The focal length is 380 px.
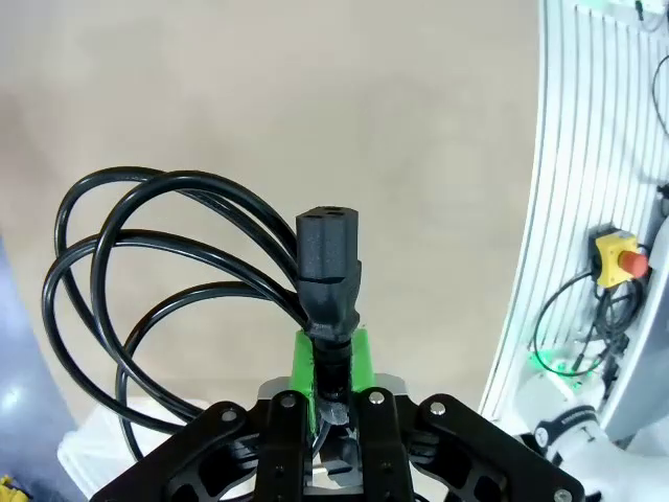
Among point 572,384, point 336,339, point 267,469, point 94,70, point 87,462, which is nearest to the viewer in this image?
point 267,469

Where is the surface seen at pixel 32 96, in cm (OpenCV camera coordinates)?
(-30.6, -16.5, 27.4)

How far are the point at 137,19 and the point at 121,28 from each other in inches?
0.69

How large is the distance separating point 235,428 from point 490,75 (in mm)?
345

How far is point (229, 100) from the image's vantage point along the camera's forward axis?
300 mm

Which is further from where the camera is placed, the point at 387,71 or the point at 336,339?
the point at 387,71

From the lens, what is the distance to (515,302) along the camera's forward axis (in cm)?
57.6

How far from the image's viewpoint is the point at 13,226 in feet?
1.07

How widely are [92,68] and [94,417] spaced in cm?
38.9

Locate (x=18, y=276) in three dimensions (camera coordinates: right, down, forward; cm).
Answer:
(-38.5, 2.2, 35.0)

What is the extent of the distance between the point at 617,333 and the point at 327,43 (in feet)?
2.38

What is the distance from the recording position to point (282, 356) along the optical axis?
16.15 inches

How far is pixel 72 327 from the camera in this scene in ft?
1.25

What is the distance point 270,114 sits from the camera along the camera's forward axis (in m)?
0.31

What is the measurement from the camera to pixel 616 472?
39.6 cm

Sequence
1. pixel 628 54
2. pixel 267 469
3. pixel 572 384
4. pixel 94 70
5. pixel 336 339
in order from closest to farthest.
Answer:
pixel 267 469, pixel 336 339, pixel 94 70, pixel 628 54, pixel 572 384

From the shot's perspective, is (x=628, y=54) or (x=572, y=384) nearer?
(x=628, y=54)

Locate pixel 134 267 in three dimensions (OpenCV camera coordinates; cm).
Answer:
(-20.5, 0.9, 35.6)

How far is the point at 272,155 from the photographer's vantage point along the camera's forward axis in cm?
32.3

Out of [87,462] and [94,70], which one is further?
[87,462]

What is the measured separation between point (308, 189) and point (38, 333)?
15.72 inches

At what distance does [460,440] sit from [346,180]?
276 mm

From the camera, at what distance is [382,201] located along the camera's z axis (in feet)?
1.14
